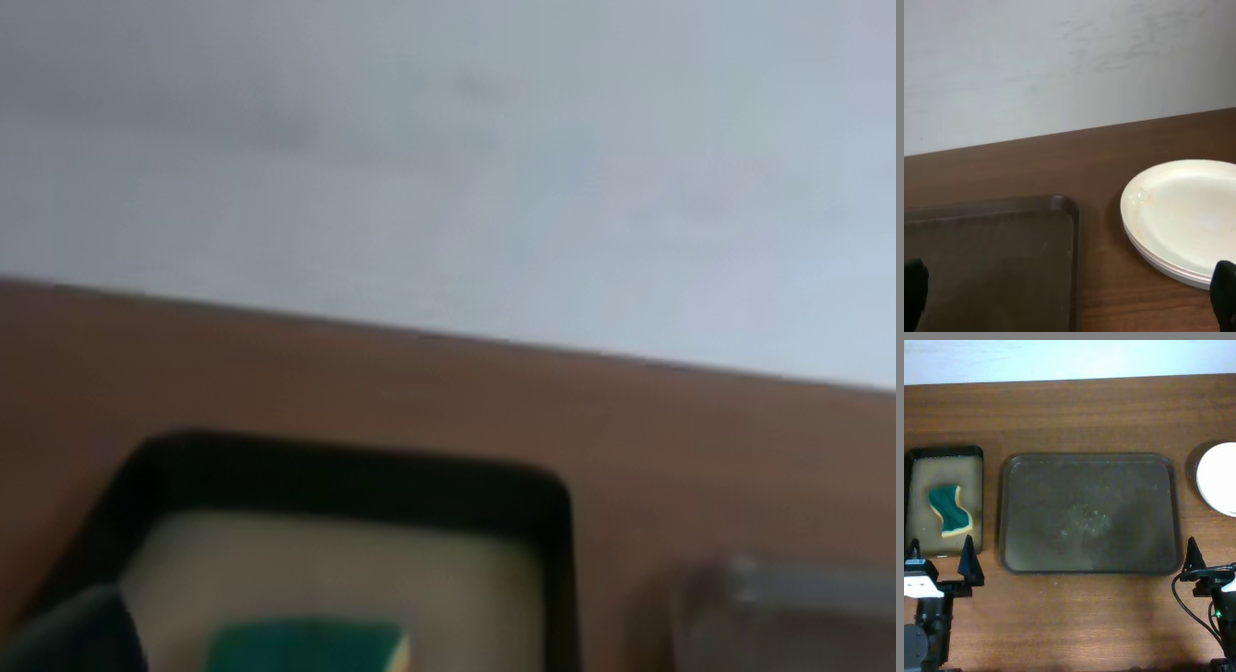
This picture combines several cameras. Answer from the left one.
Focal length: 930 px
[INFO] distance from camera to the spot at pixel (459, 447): 51.5cm
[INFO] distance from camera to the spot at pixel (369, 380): 57.5cm
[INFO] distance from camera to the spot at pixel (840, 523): 47.4cm
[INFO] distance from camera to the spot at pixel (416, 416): 54.0cm
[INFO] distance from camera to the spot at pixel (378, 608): 38.9cm
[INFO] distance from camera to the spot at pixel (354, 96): 58.5cm
